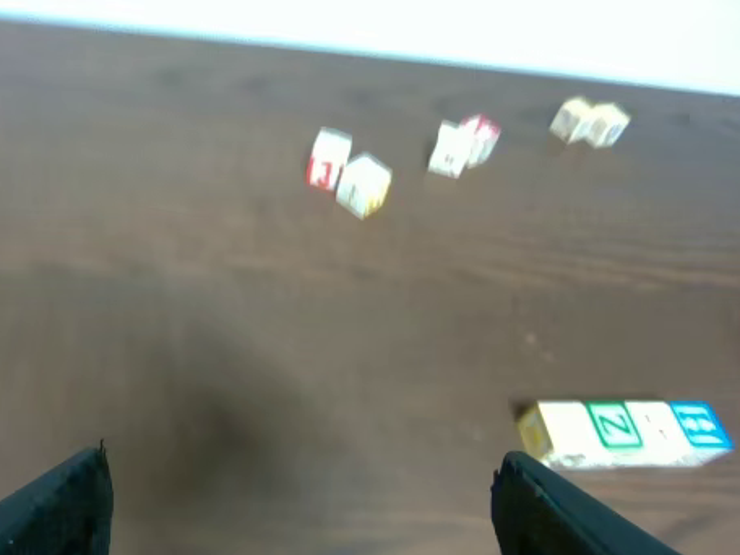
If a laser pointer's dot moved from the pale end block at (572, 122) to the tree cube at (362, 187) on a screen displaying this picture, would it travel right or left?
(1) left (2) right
(1) left
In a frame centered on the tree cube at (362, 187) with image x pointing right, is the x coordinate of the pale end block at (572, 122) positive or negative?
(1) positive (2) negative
(1) positive
